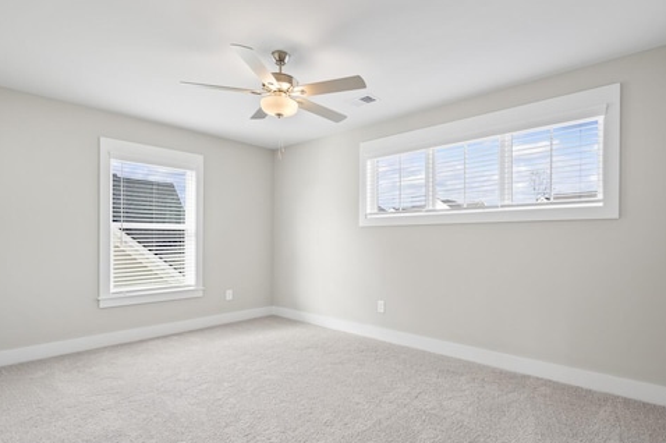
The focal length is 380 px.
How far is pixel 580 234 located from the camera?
2930mm

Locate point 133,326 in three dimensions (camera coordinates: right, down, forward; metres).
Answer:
(-2.22, 1.19, 4.35)

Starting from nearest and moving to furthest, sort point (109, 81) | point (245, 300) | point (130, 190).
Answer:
point (109, 81) → point (130, 190) → point (245, 300)

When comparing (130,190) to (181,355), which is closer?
(181,355)

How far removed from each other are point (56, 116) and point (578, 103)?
4.70 meters

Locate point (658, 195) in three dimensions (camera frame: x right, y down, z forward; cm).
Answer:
(228, -18, 259)

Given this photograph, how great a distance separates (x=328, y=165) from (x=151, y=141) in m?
2.08

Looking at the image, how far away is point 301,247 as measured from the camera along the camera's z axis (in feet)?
17.7

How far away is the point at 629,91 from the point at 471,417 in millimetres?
2592

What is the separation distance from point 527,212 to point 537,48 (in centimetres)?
127

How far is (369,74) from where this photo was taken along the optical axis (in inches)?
128

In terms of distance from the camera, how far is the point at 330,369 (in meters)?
3.32

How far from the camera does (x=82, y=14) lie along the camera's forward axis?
8.25 ft

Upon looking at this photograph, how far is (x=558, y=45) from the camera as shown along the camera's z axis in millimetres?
2697

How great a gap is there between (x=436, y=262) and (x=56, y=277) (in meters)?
3.77

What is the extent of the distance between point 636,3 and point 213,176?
4.45 metres

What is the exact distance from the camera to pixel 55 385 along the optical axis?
3053 millimetres

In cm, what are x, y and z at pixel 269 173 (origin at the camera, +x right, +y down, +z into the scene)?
(-91, -69, 580)

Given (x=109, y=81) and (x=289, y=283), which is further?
(x=289, y=283)

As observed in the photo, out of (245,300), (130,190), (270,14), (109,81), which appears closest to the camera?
(270,14)

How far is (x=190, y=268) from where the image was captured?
4943 millimetres

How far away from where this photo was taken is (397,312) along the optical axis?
4162mm

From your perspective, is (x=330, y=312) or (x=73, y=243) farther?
(x=330, y=312)
